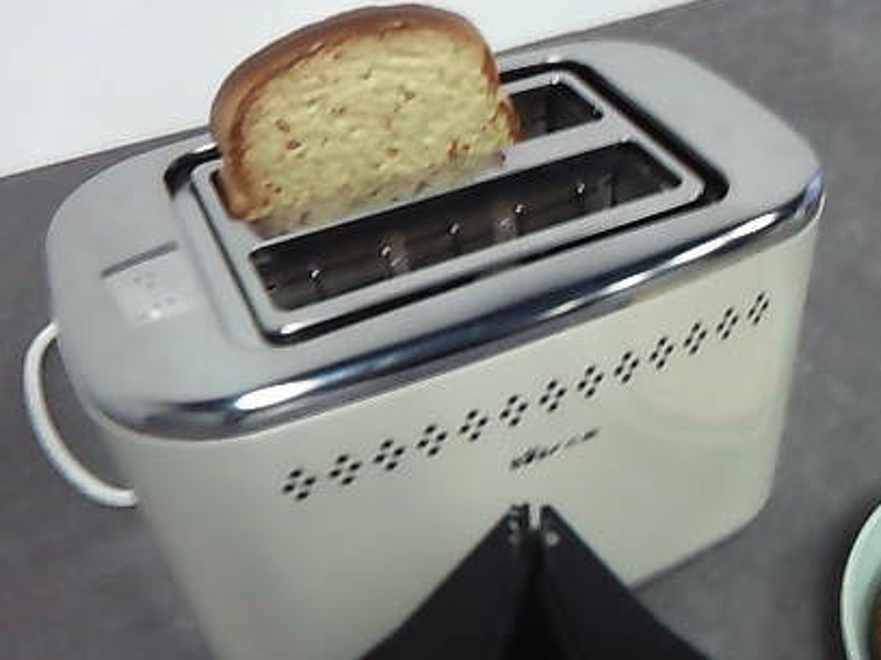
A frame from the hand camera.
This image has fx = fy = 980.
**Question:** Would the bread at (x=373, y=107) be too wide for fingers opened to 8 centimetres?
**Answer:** no

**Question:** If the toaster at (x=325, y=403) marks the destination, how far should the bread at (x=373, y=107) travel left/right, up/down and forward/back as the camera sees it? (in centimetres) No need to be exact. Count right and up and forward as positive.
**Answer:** [0, -10, -6]

